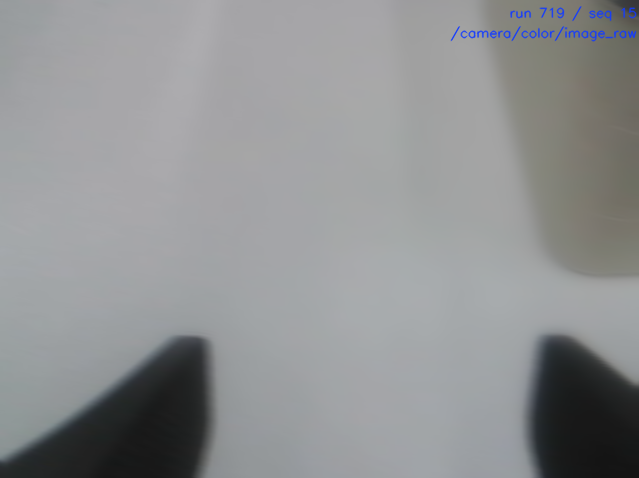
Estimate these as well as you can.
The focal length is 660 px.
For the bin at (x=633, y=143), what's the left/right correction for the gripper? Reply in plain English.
It comes to 129 mm to the right.
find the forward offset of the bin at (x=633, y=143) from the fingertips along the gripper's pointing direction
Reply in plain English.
The bin at (x=633, y=143) is 201 mm ahead.
